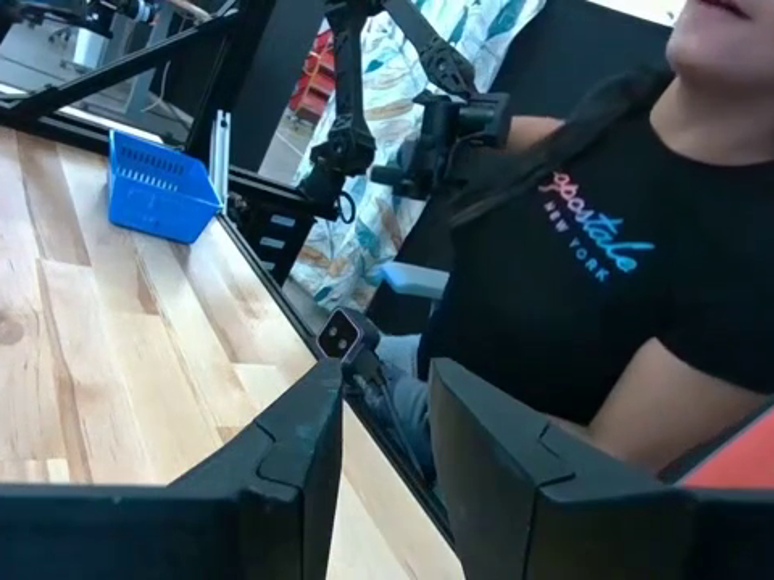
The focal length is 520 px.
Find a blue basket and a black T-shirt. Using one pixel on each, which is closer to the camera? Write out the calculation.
Blue basket: pixel (163, 203), depth ≈ 53.2 cm
Black T-shirt: pixel (660, 247), depth ≈ 43.3 cm
Comparison: 43.3 < 53.2
Closer to the camera: black T-shirt
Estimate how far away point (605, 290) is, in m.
0.450
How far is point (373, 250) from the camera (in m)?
2.340
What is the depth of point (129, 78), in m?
0.652
